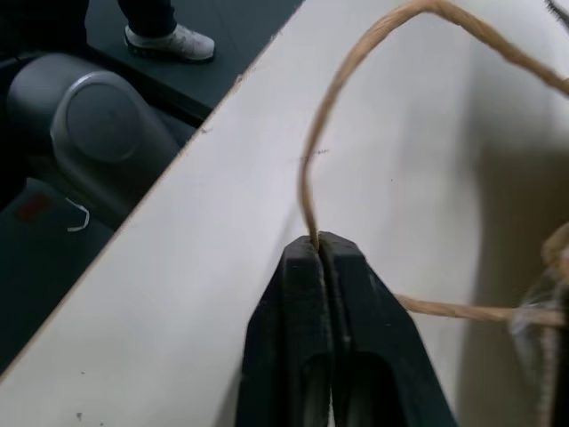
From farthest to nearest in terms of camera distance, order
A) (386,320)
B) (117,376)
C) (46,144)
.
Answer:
(46,144), (117,376), (386,320)

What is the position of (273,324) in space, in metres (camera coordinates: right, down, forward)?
(-0.001, 0.021, 0.065)

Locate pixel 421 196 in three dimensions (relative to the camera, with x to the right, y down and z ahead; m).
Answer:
(0.062, -0.008, 0.151)

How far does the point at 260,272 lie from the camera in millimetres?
122

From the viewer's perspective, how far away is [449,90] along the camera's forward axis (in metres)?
0.181

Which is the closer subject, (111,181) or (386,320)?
(386,320)

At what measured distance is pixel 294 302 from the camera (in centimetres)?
6.5

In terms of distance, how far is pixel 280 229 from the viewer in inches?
5.09

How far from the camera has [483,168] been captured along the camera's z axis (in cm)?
16.9

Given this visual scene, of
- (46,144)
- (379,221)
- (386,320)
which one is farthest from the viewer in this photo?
(46,144)

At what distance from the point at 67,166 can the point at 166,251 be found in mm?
182

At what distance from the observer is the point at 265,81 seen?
0.509ft

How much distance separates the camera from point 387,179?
0.492ft

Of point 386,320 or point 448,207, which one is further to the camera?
point 448,207

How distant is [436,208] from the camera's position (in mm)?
151

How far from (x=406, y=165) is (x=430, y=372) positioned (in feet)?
0.372

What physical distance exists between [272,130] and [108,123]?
17.1cm

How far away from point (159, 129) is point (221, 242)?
0.213 m

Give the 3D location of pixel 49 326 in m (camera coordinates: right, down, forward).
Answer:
(-0.069, 0.033, 0.103)

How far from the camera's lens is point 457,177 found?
0.532 ft

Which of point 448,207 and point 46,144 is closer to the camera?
point 448,207

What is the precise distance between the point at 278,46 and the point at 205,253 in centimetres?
10.7
